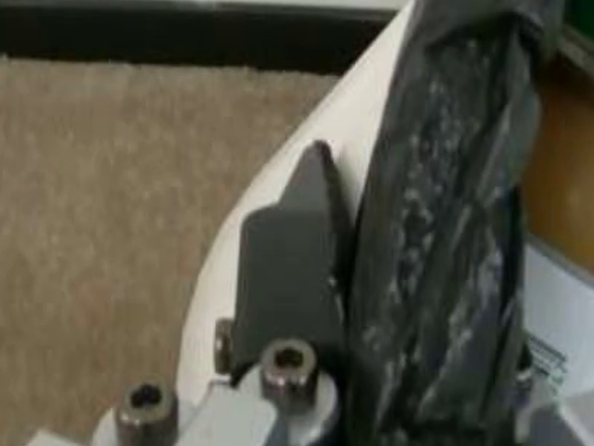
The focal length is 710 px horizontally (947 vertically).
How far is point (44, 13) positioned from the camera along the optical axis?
578 millimetres

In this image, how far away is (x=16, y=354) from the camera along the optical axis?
18.74 inches

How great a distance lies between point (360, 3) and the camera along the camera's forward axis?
589mm

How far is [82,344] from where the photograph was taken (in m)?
0.48

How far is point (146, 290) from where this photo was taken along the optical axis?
50.6 centimetres

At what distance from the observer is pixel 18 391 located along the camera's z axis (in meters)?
0.46

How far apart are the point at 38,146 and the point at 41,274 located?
0.09m

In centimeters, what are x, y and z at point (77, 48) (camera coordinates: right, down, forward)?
(-18.4, -11.0, 59.6)

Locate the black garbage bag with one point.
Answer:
(446, 258)

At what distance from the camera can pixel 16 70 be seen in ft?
1.95

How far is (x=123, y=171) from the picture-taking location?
0.55 meters

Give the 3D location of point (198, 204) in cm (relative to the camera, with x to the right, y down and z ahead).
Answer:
(-7.4, -1.0, 54.5)
